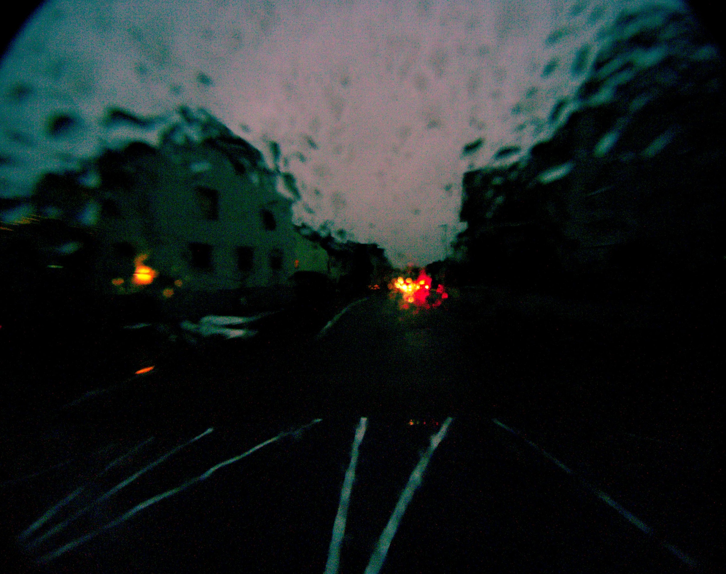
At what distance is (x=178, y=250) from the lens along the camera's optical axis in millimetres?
10533

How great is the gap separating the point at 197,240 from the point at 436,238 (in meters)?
24.5

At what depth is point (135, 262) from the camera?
10152 millimetres

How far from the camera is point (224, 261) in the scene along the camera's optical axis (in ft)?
41.0

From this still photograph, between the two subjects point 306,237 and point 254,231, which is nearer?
point 254,231

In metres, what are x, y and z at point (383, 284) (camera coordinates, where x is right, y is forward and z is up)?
(4.17, 56.66, 1.29)

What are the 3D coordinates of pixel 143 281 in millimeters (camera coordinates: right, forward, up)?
(-8748, 10109, 318)

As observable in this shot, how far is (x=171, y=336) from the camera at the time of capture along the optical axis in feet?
28.0

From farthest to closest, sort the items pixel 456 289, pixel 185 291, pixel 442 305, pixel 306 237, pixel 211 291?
pixel 306 237 → pixel 456 289 → pixel 442 305 → pixel 211 291 → pixel 185 291

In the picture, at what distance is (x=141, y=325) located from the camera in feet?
31.4

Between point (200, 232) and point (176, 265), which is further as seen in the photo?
point (200, 232)

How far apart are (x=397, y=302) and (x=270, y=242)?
10.9 meters

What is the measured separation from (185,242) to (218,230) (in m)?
1.72

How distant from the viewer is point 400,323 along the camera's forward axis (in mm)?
10258

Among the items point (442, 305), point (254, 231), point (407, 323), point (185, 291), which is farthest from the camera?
point (442, 305)

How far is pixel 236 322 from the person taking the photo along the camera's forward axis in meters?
9.86

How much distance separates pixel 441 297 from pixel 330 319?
1468 centimetres

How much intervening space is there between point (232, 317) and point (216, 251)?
378cm

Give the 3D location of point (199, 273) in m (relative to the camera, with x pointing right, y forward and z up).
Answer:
(-7.33, 11.29, 0.71)

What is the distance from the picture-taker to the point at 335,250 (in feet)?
110

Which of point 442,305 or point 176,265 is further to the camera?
point 442,305

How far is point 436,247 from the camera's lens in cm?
3000

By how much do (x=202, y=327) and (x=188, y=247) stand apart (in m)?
4.06
